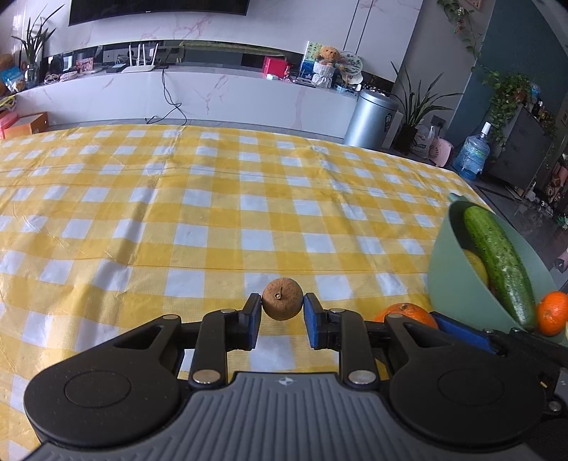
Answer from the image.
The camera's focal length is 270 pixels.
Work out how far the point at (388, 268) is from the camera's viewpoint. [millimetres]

around 261 millimetres

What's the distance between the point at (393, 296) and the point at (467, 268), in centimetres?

around 8.2 centimetres

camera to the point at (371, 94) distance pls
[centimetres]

around 136.0 centimetres

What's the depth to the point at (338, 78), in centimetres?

around 157.0 centimetres

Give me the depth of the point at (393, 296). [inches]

around 9.1 inches

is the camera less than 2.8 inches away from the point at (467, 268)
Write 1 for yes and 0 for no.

0

